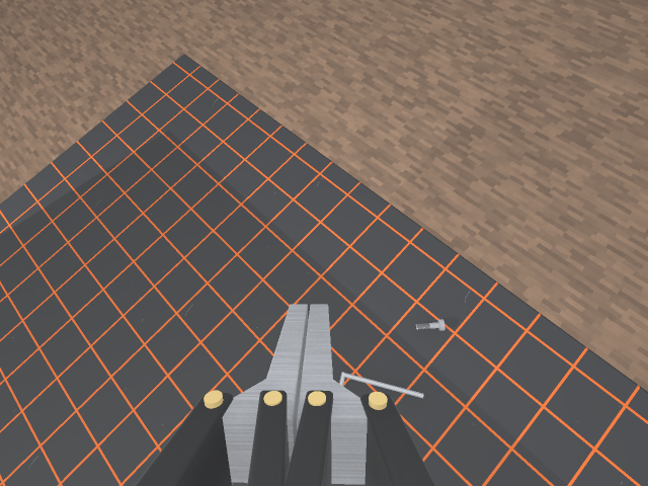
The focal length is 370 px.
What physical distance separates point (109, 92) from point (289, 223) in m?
1.94

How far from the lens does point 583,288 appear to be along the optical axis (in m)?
1.19

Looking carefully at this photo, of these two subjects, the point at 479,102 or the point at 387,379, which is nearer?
the point at 387,379

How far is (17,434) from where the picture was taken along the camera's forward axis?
41.4 centimetres

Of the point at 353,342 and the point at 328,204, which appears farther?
the point at 328,204

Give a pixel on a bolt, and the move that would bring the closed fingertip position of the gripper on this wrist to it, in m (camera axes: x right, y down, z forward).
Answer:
(432, 325), offset (0.118, 0.051, 0.236)

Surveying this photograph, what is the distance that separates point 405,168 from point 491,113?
16.69 inches

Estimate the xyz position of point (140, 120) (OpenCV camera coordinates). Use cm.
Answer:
(-28.5, -18.9, 57.0)

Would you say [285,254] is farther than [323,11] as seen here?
No

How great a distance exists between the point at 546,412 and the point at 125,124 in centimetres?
66.3

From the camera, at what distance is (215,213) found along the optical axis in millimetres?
484

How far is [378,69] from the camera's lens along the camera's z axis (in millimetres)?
1670

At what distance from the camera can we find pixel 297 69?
1749mm

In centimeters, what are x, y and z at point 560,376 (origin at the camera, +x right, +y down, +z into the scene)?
(22.7, 12.8, 35.3)

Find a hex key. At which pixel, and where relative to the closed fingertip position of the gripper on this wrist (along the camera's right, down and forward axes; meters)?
(379, 385), offset (0.061, 0.110, 0.227)

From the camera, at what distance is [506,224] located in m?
1.31

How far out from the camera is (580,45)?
1.55 meters

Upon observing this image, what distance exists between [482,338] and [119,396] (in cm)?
40.0

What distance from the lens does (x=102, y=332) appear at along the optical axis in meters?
0.45
